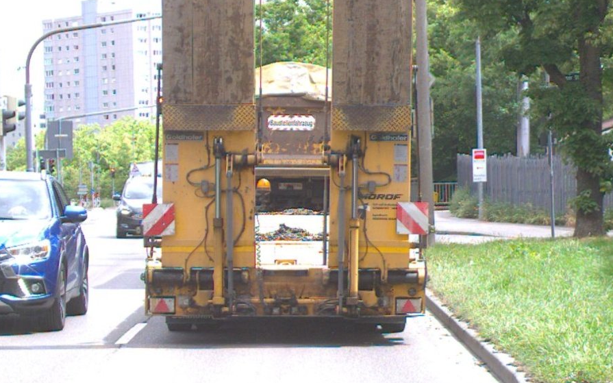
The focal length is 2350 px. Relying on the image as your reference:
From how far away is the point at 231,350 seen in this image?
20666 millimetres

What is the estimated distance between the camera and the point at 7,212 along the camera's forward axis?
25584mm

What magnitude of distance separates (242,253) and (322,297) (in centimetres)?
81

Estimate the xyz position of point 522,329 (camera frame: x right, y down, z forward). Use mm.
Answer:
(1840, 1171, 19948)

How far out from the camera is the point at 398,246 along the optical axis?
811 inches

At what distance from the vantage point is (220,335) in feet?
74.0

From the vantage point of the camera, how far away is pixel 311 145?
31.7 metres

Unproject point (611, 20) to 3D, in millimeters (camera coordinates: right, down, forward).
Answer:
(5833, -3242, 44747)

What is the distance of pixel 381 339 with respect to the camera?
22.0m

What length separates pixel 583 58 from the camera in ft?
150

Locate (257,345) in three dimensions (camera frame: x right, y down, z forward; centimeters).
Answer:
(-44, 137, 2099)

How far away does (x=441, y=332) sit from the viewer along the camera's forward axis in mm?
22988

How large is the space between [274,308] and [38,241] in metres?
3.40

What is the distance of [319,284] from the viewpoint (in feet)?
68.2

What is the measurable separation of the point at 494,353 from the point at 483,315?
9.68ft

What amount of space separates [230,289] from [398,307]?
1.50 m

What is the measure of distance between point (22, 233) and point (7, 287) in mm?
570
